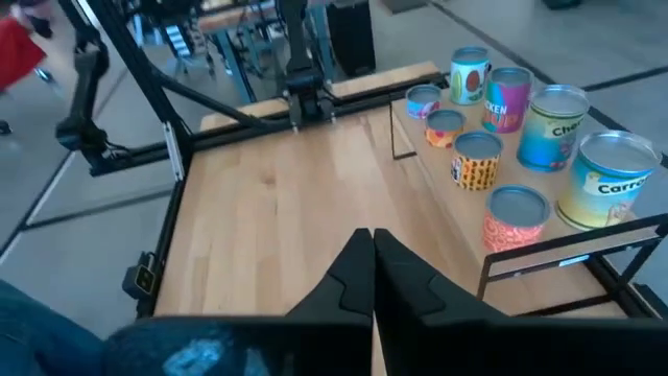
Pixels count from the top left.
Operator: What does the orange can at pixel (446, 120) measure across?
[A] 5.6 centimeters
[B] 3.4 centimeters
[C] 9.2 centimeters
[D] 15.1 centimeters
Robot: A
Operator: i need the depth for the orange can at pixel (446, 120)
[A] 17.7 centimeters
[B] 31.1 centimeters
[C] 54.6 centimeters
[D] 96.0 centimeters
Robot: C
